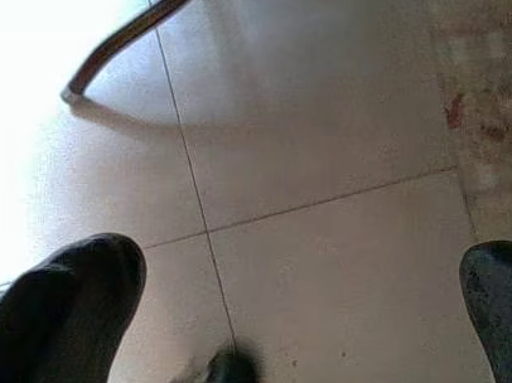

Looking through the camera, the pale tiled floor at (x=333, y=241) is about 63.9 cm away.
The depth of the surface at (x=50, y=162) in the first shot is 64.5 cm.
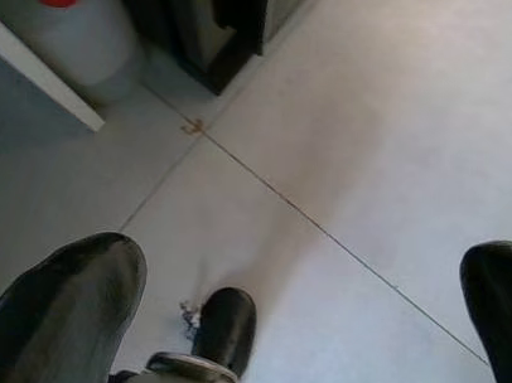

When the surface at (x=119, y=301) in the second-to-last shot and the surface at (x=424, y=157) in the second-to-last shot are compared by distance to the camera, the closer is the surface at (x=119, y=301) in the second-to-last shot.
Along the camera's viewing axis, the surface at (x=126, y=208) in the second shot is 65.7 cm out.
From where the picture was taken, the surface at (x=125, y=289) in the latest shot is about 9.3 cm away.
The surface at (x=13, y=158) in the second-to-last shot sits 64.6 cm from the camera.
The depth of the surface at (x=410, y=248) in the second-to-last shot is 64.1 cm.
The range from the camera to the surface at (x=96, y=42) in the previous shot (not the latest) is 66.3 cm.
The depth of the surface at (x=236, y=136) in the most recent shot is 66.9 cm.
